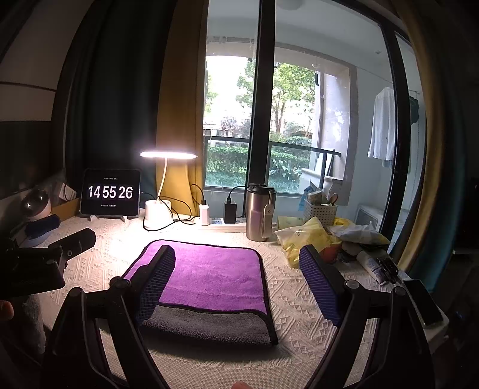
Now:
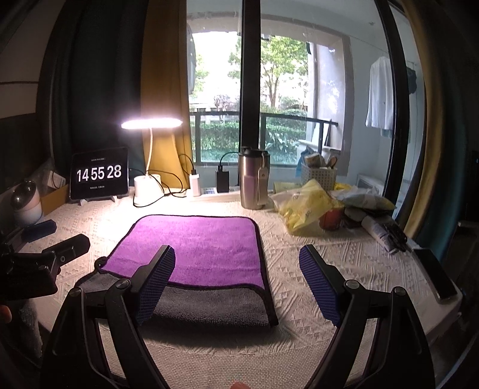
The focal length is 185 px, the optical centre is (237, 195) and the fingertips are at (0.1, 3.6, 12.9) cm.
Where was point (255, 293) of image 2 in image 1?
[259, 318]
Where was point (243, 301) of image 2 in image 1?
[249, 324]
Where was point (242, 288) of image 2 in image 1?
[248, 313]
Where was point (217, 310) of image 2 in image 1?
[227, 331]
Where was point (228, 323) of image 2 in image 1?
[236, 342]
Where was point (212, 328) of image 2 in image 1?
[222, 345]
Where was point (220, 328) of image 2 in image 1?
[229, 345]
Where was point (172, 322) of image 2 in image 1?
[188, 340]
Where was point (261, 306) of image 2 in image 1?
[264, 328]
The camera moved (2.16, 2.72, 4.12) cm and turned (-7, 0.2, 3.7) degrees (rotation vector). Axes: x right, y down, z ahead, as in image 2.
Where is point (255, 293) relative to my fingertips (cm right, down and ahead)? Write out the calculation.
Match in image 1: (259, 318)
Lens distortion: too large to triangulate
Estimated depth: about 22.9 cm
Right of the camera: about 2.5 cm
Down from the camera: about 13.5 cm
From the fingertips = (right, down, depth) - fingertips = (2.5, 13.5, 22.9) - (0.1, 3.6, 12.9) = (2.4, 9.9, 10.0) cm
Between the fingers? no
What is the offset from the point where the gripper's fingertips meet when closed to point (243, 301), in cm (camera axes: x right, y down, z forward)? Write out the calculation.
Match in image 1: (249, 324)
Lens distortion: too large to triangulate
Estimated depth: about 21.5 cm
Right of the camera: about 0.9 cm
Down from the camera: about 14.0 cm
From the fingertips = (right, down, depth) - fingertips = (0.9, 14.0, 21.5) - (0.1, 3.6, 12.9) = (0.8, 10.4, 8.6) cm
Between the fingers? no
